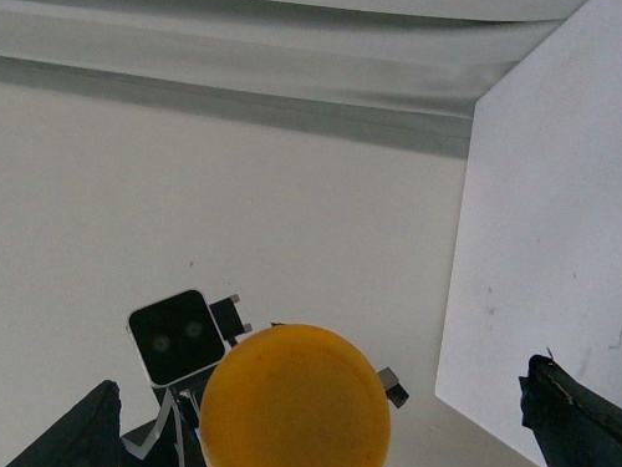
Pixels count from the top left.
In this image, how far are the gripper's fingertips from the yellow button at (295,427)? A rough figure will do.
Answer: 1 cm away.
